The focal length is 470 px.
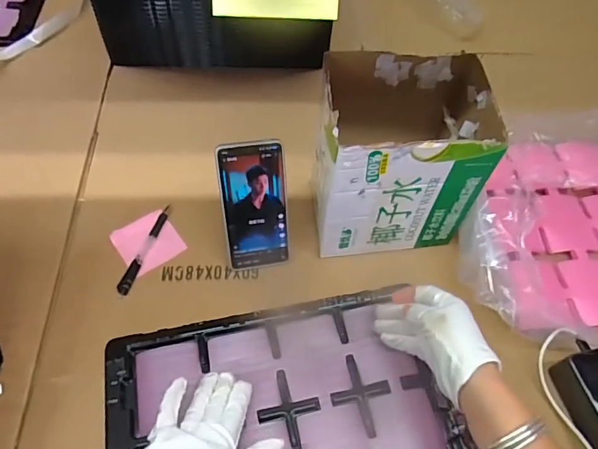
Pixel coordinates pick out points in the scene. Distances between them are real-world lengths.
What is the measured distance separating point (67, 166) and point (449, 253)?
1.806 feet

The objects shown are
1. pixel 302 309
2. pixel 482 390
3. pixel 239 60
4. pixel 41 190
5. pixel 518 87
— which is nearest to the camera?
pixel 482 390

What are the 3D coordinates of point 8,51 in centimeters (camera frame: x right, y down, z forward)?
(-49.3, -29.4, 79.0)

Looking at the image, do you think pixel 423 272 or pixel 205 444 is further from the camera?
pixel 423 272

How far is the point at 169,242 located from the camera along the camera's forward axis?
0.62 meters

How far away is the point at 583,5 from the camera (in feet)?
2.98

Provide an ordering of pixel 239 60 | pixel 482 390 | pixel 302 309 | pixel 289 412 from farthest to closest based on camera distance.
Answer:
pixel 239 60, pixel 302 309, pixel 289 412, pixel 482 390

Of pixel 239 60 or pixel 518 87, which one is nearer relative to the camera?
pixel 239 60

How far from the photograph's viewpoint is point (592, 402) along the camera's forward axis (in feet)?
1.61

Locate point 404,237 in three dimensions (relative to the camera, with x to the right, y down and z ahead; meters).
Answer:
(0.136, 0.017, 0.605)

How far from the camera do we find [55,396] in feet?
1.67

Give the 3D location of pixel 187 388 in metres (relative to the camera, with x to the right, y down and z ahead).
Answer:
(-0.119, 0.176, 0.498)

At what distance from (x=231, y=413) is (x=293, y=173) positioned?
1.247 ft

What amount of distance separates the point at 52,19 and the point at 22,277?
1.740ft

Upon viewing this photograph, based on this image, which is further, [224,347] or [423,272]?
[423,272]

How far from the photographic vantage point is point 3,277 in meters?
0.56

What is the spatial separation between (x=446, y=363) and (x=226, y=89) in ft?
1.91

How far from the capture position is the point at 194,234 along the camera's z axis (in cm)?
62.6

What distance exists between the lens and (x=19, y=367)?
1.706 feet

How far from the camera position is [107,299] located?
561mm

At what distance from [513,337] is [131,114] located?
25.16 inches

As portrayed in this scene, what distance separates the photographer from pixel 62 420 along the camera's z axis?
1.628 ft

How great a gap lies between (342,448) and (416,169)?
0.30 meters
